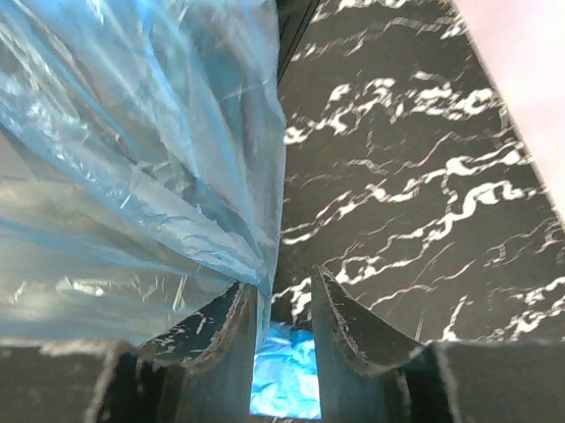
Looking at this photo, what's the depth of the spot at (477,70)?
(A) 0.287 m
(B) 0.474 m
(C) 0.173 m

(B)

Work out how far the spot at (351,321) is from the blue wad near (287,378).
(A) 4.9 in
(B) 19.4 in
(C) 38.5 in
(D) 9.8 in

(D)

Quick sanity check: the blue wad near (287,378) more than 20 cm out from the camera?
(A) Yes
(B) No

(A)

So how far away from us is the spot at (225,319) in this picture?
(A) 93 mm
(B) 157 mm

(A)

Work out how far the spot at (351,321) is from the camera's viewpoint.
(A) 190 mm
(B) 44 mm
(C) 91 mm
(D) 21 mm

(C)

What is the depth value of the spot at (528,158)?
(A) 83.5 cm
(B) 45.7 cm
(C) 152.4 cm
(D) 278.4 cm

(B)

